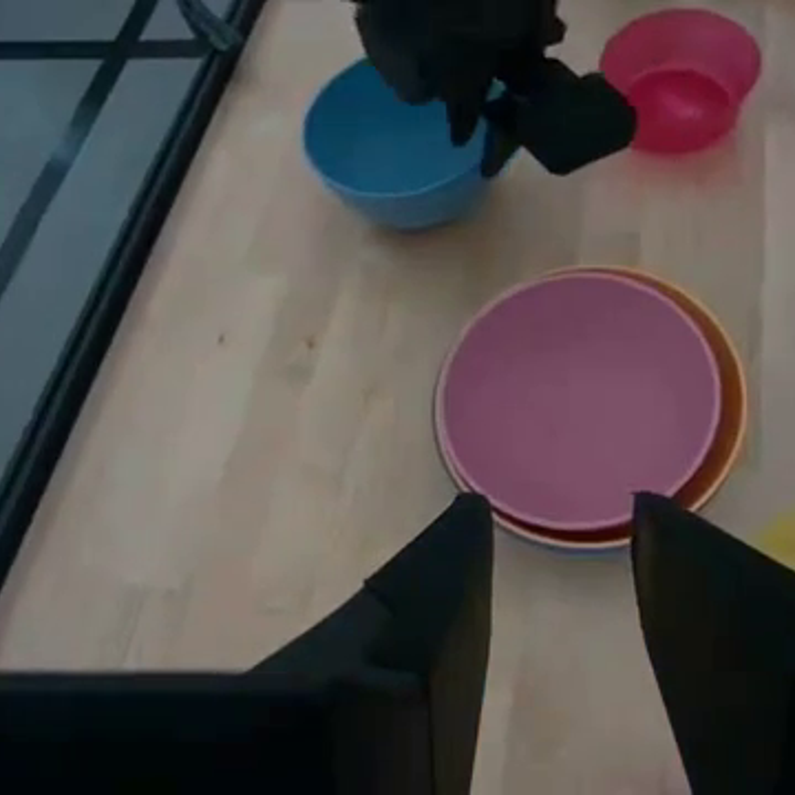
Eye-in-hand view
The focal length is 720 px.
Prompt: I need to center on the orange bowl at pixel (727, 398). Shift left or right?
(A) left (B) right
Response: (B)

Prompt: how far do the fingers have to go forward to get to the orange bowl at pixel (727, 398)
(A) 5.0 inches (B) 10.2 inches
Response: (B)

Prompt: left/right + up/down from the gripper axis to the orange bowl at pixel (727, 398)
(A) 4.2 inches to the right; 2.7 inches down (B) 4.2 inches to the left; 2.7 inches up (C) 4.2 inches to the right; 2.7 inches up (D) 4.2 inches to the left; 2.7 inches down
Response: (A)

